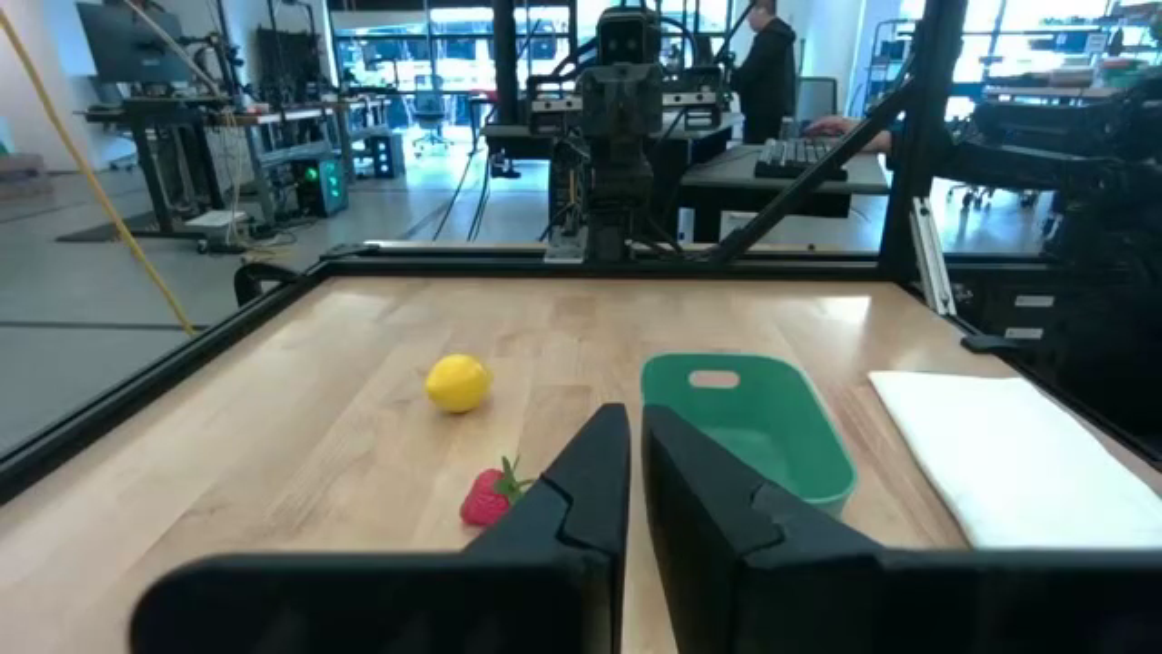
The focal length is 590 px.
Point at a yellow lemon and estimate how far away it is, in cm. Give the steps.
Position in the image: (458, 382)
Edge pixels: (437, 404), (479, 362)
Apparent span = sqrt((479 - 437)^2 + (404 - 362)^2) = 59 px
Physical span ≈ 4.3 cm
Distance = focal length * physical span / apparent span = 590 * 4.3 / 59 = 43.0 cm
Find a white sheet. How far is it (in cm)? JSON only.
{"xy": [1039, 491], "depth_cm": 34.1}
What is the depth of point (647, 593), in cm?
28.5
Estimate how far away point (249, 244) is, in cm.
358.2
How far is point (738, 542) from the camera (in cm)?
6.1
